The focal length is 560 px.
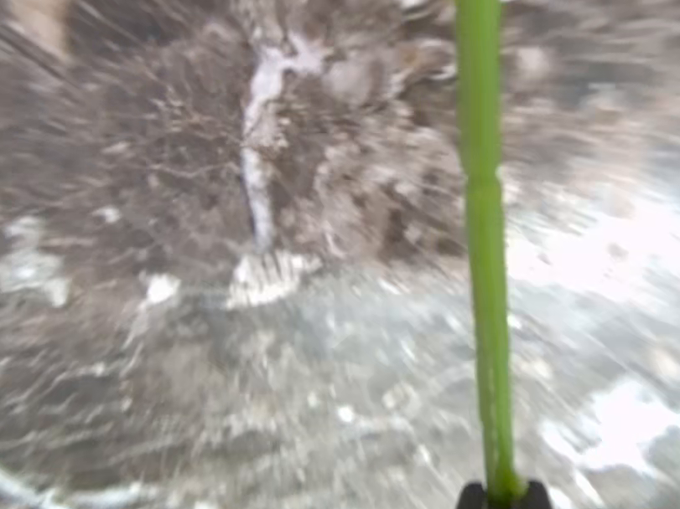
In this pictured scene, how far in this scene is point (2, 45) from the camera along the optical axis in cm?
11.7

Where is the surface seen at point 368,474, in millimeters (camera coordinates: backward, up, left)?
(-155, -52, -9)

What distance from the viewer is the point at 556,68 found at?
0.333ft

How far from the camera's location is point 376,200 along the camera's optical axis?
12.0 centimetres

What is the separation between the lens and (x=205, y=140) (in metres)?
0.12

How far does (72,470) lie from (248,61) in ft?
0.35

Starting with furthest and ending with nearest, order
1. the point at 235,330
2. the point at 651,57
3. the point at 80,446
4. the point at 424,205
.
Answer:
1. the point at 80,446
2. the point at 235,330
3. the point at 424,205
4. the point at 651,57

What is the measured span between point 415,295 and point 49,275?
7.5 centimetres

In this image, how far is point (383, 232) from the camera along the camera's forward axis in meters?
0.12

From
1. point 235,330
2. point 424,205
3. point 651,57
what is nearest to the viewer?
point 651,57

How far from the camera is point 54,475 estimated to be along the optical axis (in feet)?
0.54

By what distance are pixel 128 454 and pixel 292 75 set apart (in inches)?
3.84

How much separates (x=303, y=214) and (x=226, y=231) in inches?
0.63

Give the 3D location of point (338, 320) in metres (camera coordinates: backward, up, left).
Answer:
(-0.135, -0.013, -0.001)

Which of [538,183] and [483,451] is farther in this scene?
[483,451]

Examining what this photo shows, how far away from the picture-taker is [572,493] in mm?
151

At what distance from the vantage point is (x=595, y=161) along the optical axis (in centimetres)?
10.8

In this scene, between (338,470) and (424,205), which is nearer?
(424,205)

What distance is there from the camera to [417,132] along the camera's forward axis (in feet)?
0.37

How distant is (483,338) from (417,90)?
57 millimetres

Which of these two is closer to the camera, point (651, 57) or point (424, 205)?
point (651, 57)

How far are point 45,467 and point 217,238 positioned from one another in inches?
2.89

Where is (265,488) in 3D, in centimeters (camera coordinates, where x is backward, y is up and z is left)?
(-16.1, -5.5, 1.6)
